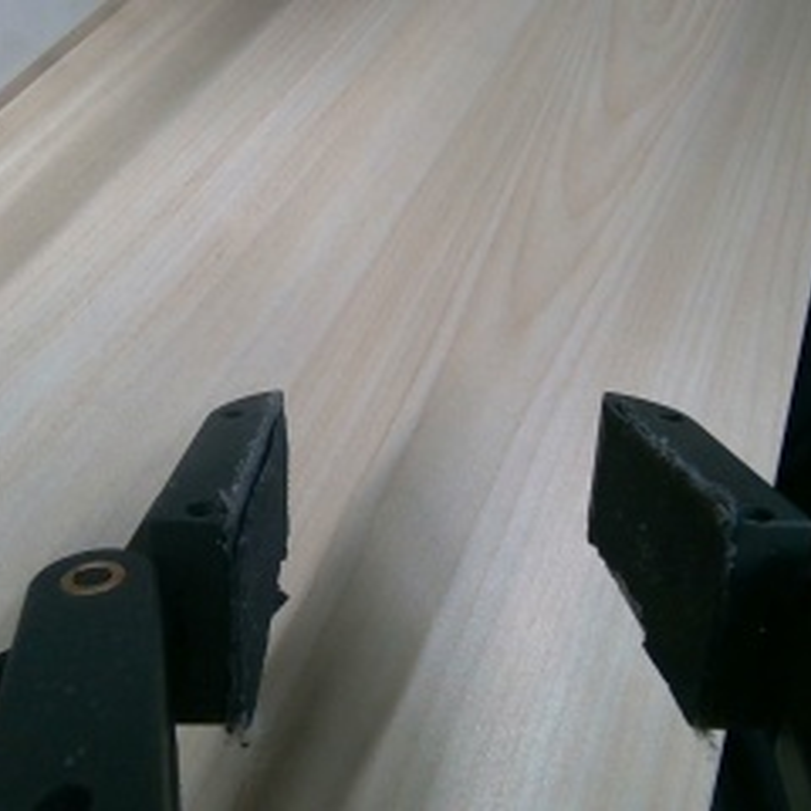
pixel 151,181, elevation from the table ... 0 millimetres
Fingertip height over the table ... 35 millimetres
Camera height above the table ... 136 millimetres
